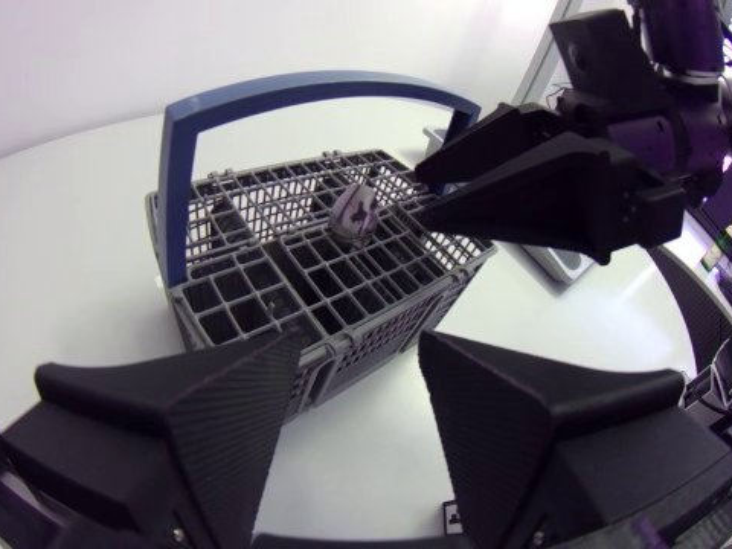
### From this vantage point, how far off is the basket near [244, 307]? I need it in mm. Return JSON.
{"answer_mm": 163}

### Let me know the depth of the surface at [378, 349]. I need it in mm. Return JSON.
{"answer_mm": 240}

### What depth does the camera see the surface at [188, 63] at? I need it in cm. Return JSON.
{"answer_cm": 46.1}

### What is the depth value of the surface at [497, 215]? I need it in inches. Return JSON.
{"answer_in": 5.2}

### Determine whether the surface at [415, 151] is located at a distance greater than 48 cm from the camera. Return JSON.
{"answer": true}

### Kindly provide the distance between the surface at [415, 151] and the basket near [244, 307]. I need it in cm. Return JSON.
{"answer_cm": 53.8}

